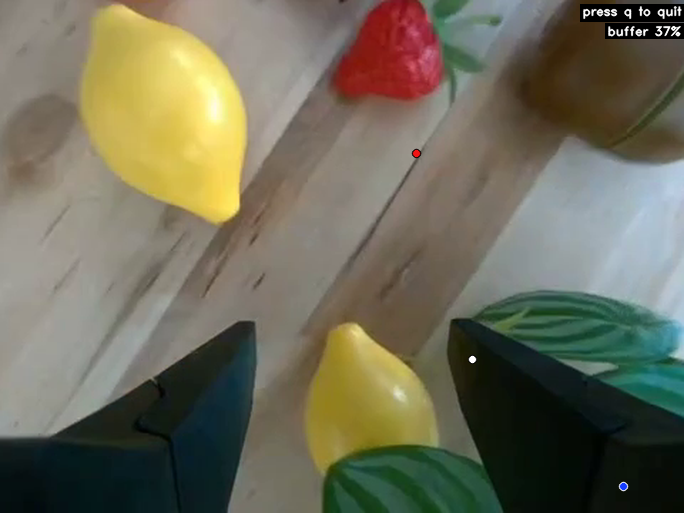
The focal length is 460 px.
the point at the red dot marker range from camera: 16.6 cm
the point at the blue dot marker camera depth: 5.7 cm
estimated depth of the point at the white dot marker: 9.4 cm
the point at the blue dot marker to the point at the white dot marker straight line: 3.9 cm
